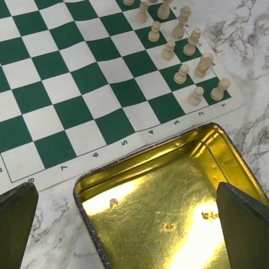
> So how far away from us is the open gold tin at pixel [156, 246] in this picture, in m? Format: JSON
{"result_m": 0.307}
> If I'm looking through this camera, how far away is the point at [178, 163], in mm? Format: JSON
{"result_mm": 351}
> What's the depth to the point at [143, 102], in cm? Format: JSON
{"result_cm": 38.6}
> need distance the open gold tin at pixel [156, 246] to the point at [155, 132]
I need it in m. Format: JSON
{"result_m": 0.133}
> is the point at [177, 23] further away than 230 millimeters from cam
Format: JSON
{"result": true}
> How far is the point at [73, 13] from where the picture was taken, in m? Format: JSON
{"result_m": 0.432}
